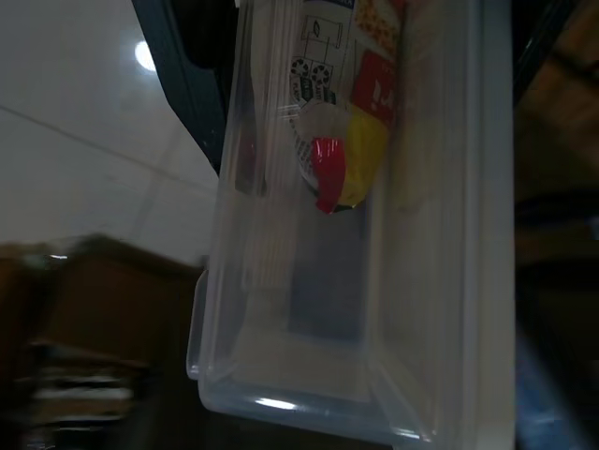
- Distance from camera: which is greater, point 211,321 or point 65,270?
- point 65,270
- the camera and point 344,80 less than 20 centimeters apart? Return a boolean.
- true
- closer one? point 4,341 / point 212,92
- point 212,92
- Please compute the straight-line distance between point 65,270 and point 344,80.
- around 97.5 centimeters
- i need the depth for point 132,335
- around 83.0 centimeters
